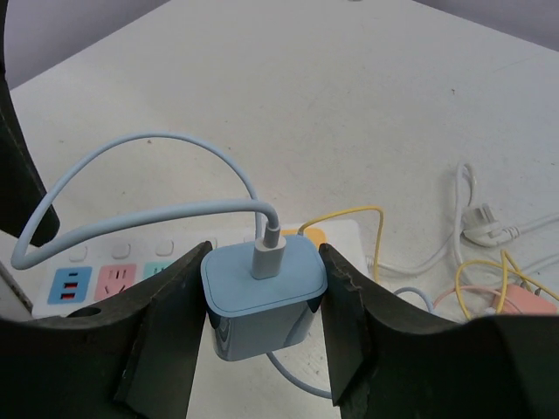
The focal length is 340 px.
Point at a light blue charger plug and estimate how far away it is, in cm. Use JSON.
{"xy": [263, 316], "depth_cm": 11.2}
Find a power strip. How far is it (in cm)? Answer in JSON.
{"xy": [96, 270], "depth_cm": 31.6}
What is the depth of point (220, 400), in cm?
28.2
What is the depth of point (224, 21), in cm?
57.7
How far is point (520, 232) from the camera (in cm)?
34.7
